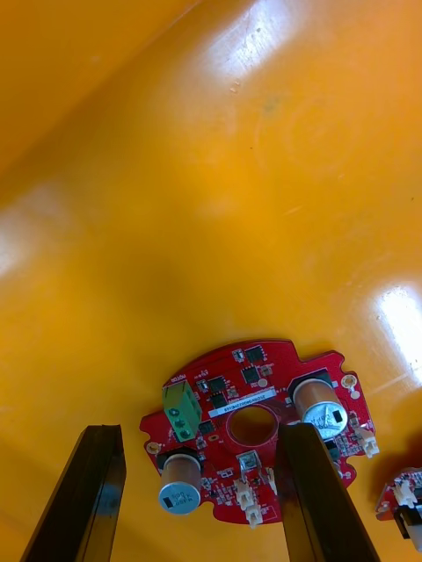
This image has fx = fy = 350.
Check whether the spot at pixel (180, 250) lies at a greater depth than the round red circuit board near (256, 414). No.
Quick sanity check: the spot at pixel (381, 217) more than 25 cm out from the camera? No.
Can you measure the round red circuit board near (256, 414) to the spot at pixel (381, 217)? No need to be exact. 9 cm.
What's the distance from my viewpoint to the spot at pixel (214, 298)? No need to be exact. 12 cm.
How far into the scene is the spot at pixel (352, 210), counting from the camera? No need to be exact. 11 cm.
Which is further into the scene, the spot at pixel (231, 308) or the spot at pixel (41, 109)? The spot at pixel (231, 308).
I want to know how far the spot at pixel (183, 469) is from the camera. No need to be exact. 14 cm.
